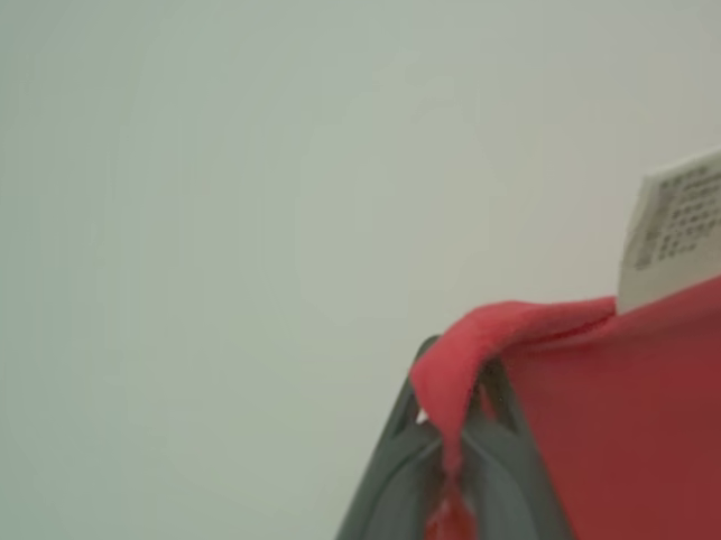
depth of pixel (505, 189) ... 40.5 cm
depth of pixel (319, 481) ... 26.0 cm
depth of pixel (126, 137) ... 39.4 cm
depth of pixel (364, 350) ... 27.3 cm
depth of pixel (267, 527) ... 25.6 cm
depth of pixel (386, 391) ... 26.8 cm
